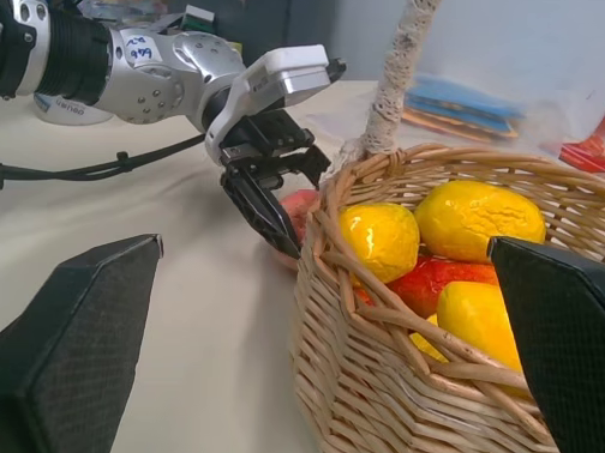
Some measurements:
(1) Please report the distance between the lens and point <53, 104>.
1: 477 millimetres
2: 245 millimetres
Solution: 1: 477 millimetres
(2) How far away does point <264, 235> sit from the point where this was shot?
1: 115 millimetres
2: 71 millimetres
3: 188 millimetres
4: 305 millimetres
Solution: 4: 305 millimetres
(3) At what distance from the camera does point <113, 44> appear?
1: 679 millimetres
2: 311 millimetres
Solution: 2: 311 millimetres
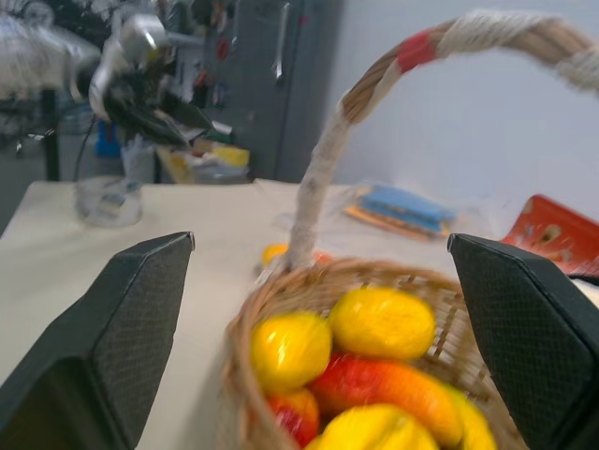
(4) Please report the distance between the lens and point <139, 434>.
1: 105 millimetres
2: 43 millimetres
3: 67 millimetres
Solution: 3: 67 millimetres
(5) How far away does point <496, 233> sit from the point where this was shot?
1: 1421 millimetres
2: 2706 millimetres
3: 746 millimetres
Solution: 3: 746 millimetres
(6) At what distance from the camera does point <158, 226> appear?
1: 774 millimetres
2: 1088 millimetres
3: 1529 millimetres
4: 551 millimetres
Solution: 4: 551 millimetres
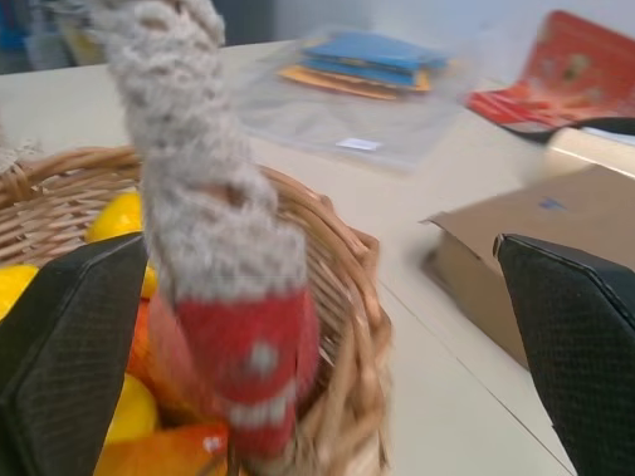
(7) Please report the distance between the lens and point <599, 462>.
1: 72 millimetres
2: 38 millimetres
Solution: 1: 72 millimetres
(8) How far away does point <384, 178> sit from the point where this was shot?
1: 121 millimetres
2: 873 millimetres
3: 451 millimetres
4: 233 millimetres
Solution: 3: 451 millimetres
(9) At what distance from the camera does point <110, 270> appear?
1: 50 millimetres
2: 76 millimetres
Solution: 2: 76 millimetres
